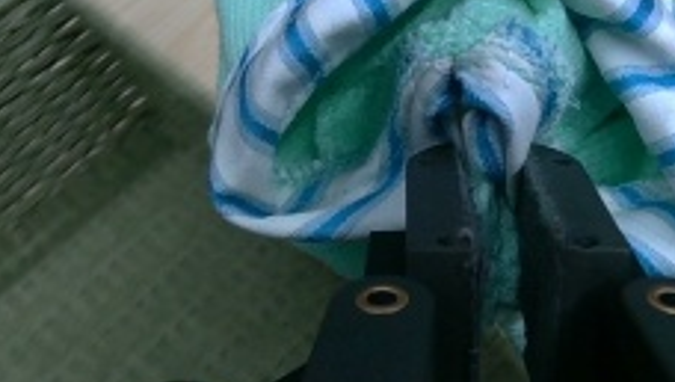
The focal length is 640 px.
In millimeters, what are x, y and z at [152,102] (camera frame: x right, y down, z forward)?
(-100, -49, 370)

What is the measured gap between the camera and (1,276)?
366 millimetres

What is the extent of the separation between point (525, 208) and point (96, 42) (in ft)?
0.96

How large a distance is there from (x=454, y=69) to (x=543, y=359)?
0.159ft

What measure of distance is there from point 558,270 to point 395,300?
0.067 feet

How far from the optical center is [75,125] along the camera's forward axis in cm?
36.4

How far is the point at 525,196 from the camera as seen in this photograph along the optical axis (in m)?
0.09

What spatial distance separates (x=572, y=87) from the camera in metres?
0.12

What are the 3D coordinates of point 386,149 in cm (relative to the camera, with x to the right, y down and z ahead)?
(1.0, -0.8, 13.1)

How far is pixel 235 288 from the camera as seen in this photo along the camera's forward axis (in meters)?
0.34

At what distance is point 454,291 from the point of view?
0.254 ft

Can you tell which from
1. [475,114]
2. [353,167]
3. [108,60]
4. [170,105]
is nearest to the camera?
[475,114]

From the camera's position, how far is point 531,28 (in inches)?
4.46

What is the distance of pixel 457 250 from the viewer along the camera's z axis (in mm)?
76

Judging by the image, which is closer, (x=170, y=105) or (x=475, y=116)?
(x=475, y=116)

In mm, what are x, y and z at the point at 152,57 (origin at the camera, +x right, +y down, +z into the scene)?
(-73, -54, 272)

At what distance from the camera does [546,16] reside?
114mm

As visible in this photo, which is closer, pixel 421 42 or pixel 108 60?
pixel 421 42

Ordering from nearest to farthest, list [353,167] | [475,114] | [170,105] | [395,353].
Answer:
1. [395,353]
2. [475,114]
3. [353,167]
4. [170,105]

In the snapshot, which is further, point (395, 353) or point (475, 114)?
point (475, 114)

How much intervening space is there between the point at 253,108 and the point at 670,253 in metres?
0.08

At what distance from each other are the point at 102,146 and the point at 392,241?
12.98 inches

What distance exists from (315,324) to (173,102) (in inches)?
4.96
